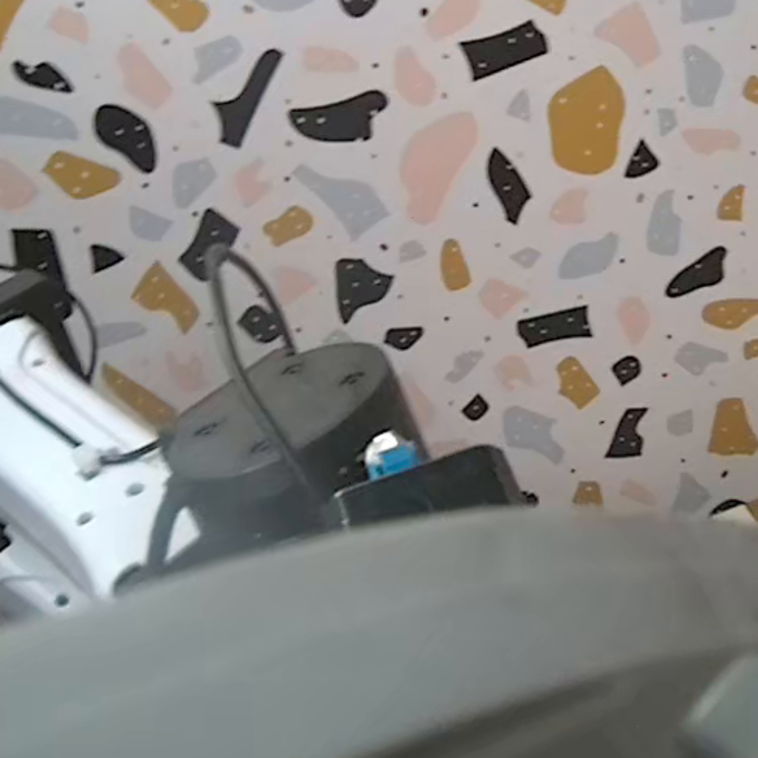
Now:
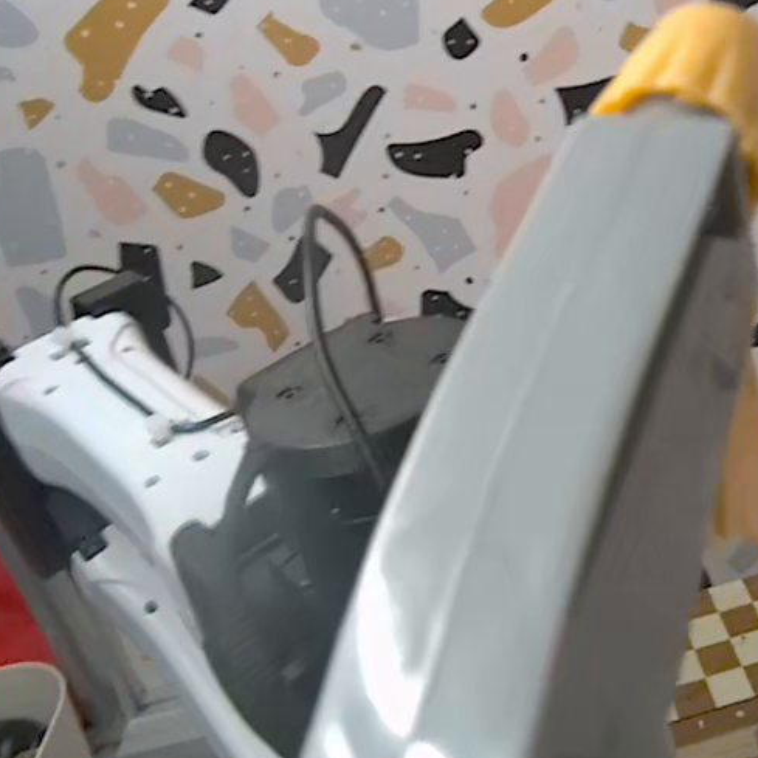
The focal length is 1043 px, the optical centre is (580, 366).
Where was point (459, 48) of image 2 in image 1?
[356, 6]
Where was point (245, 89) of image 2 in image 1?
[134, 59]
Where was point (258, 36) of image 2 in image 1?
[143, 2]
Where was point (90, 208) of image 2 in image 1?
out of view
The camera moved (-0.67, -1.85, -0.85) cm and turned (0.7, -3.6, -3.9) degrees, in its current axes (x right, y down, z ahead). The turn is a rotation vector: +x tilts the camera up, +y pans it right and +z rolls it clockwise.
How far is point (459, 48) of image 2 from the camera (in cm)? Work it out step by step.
Same point in image 1: (356, 6)
Lens distortion: small, but non-square pixels can throw off triangulation
Estimated depth ≈ 64.1 cm
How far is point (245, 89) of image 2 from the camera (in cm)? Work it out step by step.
Same point in image 1: (134, 59)
Lens distortion: small, but non-square pixels can throw off triangulation
Estimated depth ≈ 63.1 cm
